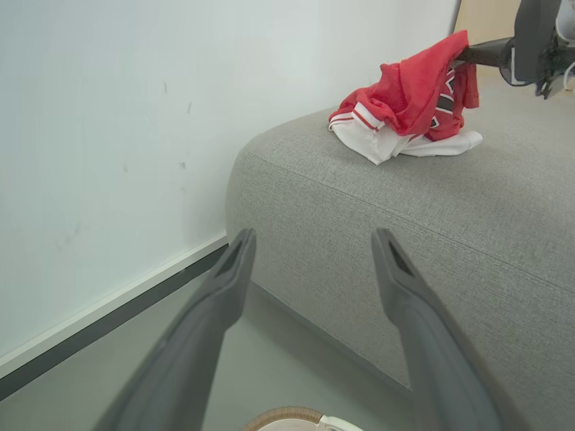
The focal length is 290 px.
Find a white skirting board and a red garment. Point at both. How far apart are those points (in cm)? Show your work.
White skirting board: at (40, 346), depth ≈ 41.6 cm
Red garment: at (418, 97), depth ≈ 30.5 cm
Offset across the image ≈ 61.7 cm
Depth offset = 41.6 - 30.5 = 11.1 cm
Total distance = √(offset across the image² + depth offset²) = √(61.7² + 11.1²) = 62.7 cm
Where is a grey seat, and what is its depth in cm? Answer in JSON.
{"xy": [511, 219], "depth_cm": 29.3}
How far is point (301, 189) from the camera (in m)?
0.371
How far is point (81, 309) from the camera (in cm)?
45.8
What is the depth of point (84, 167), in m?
0.389
